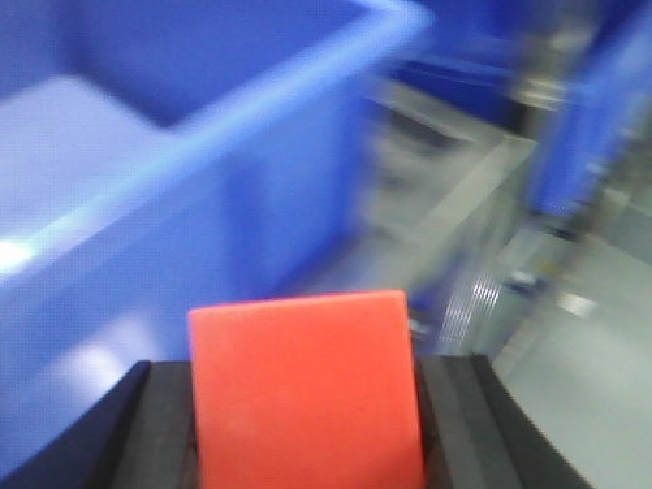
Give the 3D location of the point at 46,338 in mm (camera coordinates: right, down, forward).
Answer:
(-108, 36, 247)

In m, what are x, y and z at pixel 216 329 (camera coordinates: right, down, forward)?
(-0.018, 0.014, 0.103)

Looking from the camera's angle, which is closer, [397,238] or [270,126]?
[270,126]

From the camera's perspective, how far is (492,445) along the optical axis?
92 millimetres

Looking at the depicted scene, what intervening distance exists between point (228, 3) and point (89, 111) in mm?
199

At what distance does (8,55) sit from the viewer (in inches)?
20.91

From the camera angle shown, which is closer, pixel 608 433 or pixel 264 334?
pixel 264 334

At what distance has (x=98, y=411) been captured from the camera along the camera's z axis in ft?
0.318

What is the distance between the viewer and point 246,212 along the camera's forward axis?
317 millimetres

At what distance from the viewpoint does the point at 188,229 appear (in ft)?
0.932

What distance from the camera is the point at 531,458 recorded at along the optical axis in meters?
0.088

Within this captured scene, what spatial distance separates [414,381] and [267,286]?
0.268m

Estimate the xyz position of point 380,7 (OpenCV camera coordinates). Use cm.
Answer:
(3.1, -13.5, 36.4)

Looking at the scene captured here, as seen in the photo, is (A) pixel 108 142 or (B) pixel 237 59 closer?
(B) pixel 237 59

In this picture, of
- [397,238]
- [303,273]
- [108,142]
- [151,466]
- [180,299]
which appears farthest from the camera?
[108,142]

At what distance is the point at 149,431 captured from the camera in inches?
3.74

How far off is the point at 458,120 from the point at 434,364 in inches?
19.05

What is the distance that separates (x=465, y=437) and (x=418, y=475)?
1.7 centimetres

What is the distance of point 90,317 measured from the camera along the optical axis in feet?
0.857

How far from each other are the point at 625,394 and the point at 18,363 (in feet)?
4.199

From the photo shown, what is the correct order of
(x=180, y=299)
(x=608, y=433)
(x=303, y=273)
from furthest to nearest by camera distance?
(x=608, y=433)
(x=303, y=273)
(x=180, y=299)

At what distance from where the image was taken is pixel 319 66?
0.309m

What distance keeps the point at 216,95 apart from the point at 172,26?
63 millimetres
